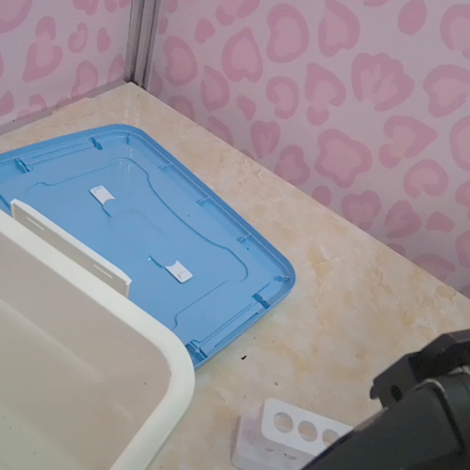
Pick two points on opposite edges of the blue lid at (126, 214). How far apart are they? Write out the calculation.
Actual size: about 34.4 cm
Opposite edges: (37, 142), (258, 321)
Size in the image = sqrt((258 - 37)^2 + (321 - 142)^2) = 284 px
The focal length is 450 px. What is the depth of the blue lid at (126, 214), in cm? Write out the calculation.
Depth = focal length * actual size / size in the image = 450 * 34.4 / 284 = 54.5 cm
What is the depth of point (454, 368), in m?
0.162
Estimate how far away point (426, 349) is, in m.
0.168
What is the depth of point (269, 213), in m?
0.633
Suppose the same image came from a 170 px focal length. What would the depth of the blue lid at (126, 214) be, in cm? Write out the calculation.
Depth = focal length * actual size / size in the image = 170 * 34.4 / 284 = 20.6 cm
